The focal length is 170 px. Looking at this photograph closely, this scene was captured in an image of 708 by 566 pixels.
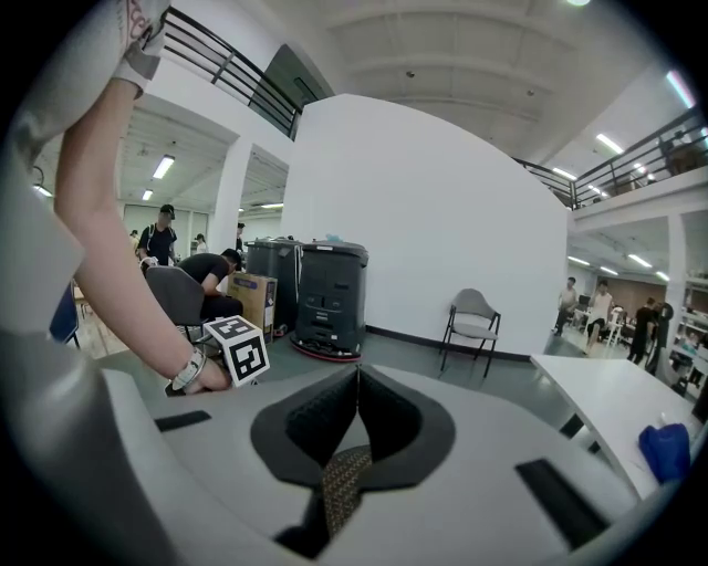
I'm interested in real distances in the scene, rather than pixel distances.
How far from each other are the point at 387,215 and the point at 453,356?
181.3 centimetres

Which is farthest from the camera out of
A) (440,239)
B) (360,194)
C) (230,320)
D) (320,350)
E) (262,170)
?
(262,170)

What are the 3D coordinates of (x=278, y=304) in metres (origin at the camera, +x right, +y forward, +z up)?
(-0.850, 1.685, -0.223)

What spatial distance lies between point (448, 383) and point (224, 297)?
6.482 feet

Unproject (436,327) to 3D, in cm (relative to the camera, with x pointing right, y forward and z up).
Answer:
(93.0, 184.1, -52.2)

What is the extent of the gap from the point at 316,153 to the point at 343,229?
1334 millimetres

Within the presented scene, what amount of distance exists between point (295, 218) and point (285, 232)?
283 mm

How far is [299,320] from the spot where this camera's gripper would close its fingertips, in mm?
1492

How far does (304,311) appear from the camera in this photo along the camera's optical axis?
143.7 cm

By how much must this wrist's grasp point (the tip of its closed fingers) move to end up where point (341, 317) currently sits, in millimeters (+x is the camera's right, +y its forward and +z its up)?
(-132, 1288, -236)

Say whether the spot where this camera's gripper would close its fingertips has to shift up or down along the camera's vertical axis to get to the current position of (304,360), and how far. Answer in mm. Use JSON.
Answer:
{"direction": "down", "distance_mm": 618}

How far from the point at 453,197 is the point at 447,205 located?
11.5 centimetres

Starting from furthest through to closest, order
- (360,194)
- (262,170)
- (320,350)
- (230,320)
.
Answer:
(262,170), (360,194), (320,350), (230,320)

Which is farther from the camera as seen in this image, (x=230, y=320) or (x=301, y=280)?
(x=301, y=280)

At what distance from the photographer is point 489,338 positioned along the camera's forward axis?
122.8 centimetres

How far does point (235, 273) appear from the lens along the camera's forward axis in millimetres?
1487

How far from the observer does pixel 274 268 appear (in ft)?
5.224

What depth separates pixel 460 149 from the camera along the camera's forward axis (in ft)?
4.860

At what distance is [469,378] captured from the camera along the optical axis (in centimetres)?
127.9

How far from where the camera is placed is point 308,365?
4.241 ft

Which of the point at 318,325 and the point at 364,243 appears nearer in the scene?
the point at 318,325

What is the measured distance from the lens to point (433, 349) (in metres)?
1.801

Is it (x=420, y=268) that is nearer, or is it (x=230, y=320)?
(x=230, y=320)

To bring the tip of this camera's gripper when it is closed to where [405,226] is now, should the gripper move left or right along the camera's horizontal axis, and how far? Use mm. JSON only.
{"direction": "right", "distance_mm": 557}

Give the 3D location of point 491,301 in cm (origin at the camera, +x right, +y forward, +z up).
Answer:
(151.4, 159.3, -19.8)

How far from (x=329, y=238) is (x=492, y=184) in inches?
76.99

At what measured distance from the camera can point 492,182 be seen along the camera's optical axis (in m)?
1.422
